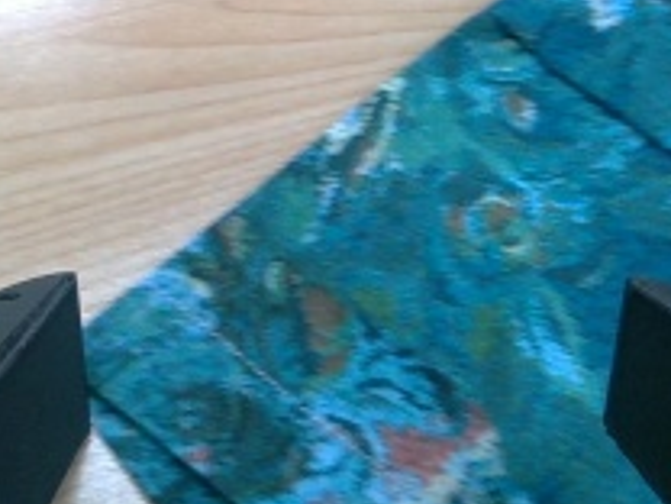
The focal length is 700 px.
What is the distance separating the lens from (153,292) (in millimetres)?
110

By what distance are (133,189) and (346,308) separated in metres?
0.043

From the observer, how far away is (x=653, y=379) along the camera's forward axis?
0.088 m

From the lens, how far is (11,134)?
12.0cm

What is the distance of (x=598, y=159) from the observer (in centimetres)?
14.7

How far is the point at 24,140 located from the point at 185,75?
0.111 feet

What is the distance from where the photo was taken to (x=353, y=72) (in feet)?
0.486

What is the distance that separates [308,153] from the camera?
13.3 centimetres

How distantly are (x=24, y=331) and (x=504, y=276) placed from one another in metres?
0.086

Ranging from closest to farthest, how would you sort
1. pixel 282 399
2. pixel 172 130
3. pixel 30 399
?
pixel 30 399
pixel 282 399
pixel 172 130

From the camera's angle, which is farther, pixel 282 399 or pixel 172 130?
pixel 172 130

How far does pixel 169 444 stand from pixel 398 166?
0.068 meters

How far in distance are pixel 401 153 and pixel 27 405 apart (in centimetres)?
8.9

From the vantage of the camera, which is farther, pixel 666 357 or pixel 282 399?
pixel 282 399

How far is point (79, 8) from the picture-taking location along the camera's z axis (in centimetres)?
13.8

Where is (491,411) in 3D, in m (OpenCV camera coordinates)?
(0.025, 0.026, 0.116)

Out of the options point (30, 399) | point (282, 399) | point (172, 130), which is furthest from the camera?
point (172, 130)

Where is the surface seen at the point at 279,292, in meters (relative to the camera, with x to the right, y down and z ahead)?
(-0.010, 0.007, 0.117)

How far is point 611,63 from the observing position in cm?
15.6

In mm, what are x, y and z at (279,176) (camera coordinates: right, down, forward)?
(-11, -14, 129)

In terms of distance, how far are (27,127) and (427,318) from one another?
0.257 ft

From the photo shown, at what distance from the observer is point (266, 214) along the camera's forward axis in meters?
0.124

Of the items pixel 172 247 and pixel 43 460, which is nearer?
pixel 43 460
